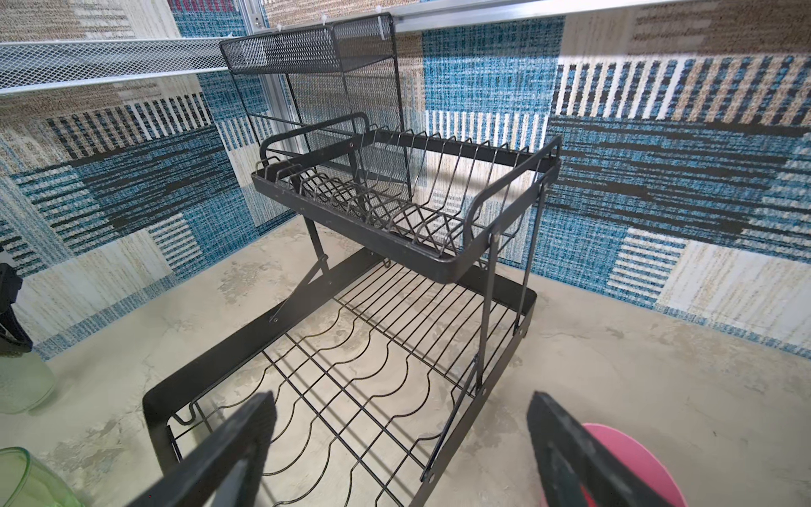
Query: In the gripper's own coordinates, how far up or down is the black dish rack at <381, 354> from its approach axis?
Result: down by 21.2 centimetres
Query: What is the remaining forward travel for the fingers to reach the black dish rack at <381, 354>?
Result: roughly 23.2 centimetres
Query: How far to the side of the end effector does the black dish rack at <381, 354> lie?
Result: left by 2.4 centimetres
